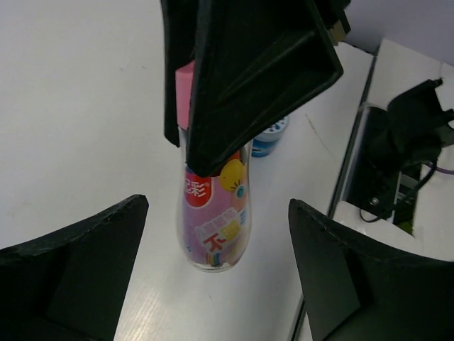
[request] Could you tell me how far to the left or right the pink-capped bottle at (x=213, y=222) is from the fingers?
[reply] It comes to 0.001 meters to the left.
